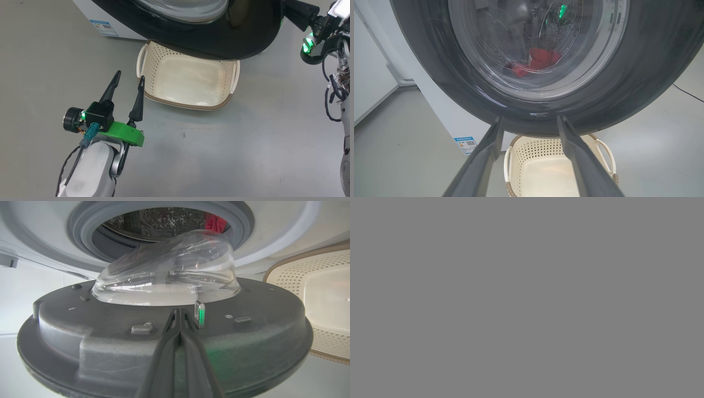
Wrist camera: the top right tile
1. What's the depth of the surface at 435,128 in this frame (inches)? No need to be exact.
Approximately 21 in.
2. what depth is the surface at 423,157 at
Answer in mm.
Approximately 447 mm.
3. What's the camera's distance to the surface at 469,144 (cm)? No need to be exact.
Approximately 47 cm.
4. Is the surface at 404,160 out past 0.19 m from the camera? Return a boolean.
True
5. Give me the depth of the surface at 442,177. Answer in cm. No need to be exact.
Approximately 41 cm.
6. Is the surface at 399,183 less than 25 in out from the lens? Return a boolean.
True
